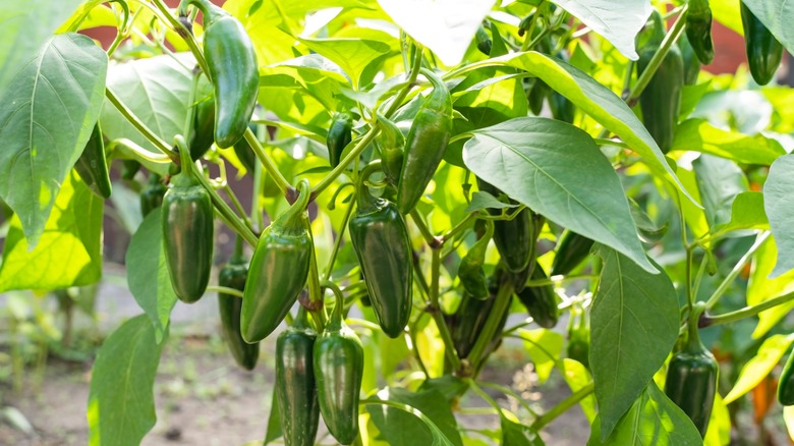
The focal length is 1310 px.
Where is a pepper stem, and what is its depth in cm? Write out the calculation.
Location: (295, 211)
Edges: (285, 230), (307, 180)
Apparent span = sqrt((307 - 285)^2 + (230 - 180)^2) = 55 px
Real span ≈ 2.6 cm
Distance = focal length * real span / apparent span = 1310 * 2.6 / 55 = 61.9 cm
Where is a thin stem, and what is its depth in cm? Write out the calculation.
Location: (438, 312)
Edges: (433, 249), (453, 369)
Apparent span = sqrt((453 - 433)^2 + (369 - 249)^2) = 122 px
Real span ≈ 7.2 cm
Distance = focal length * real span / apparent span = 1310 * 7.2 / 122 = 77.3 cm
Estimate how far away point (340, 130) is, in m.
0.670
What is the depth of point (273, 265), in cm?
62.1
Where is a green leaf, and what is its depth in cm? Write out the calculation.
Location: (557, 179)
Edges: (475, 130), (653, 267)
Apparent span = sqrt((653 - 475)^2 + (267 - 130)^2) = 225 px
Real span ≈ 9.7 cm
Distance = focal length * real span / apparent span = 1310 * 9.7 / 225 = 56.5 cm
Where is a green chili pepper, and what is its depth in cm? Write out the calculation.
Location: (384, 258)
Edges: (367, 166), (398, 335)
Apparent span = sqrt((398 - 367)^2 + (335 - 166)^2) = 172 px
Real span ≈ 8.4 cm
Distance = focal length * real span / apparent span = 1310 * 8.4 / 172 = 64.0 cm
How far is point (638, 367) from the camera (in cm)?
66.1
